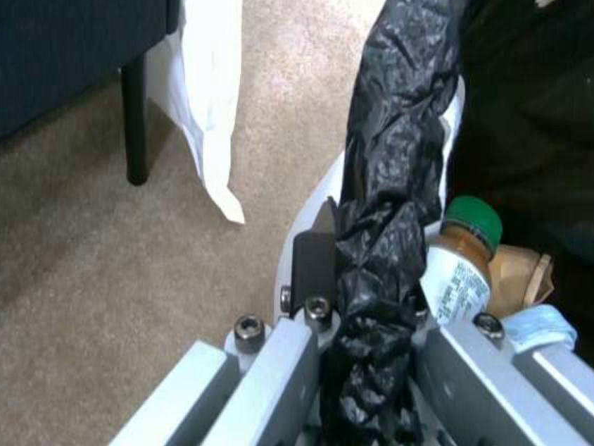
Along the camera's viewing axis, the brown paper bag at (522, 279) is 235 mm out.
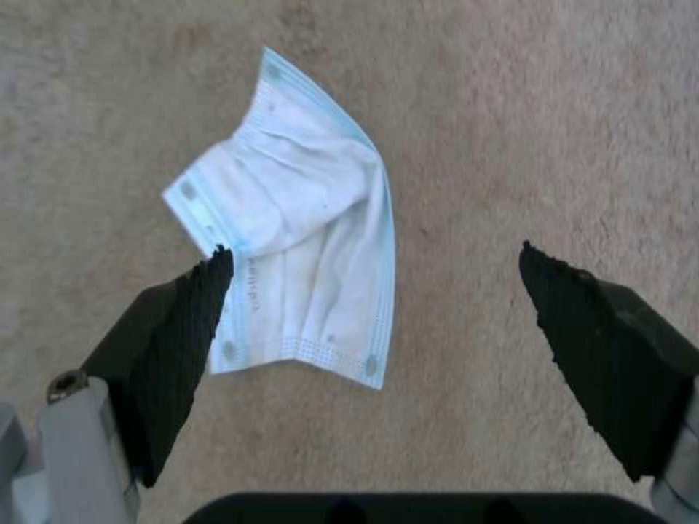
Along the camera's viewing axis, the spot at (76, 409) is 62 mm out.
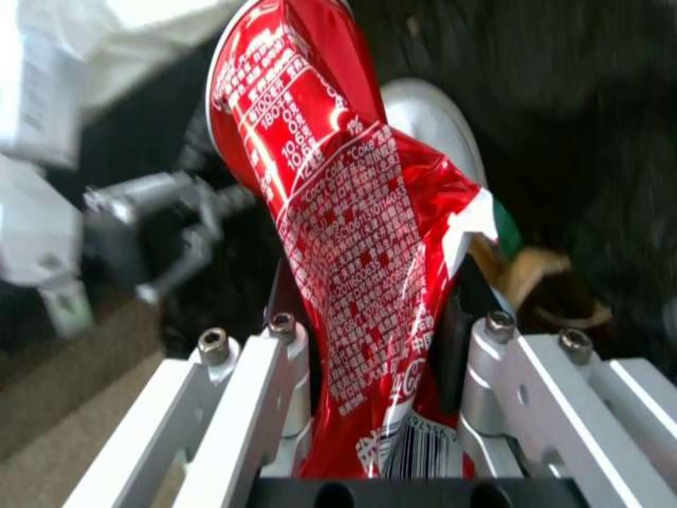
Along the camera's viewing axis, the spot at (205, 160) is 218 mm out.
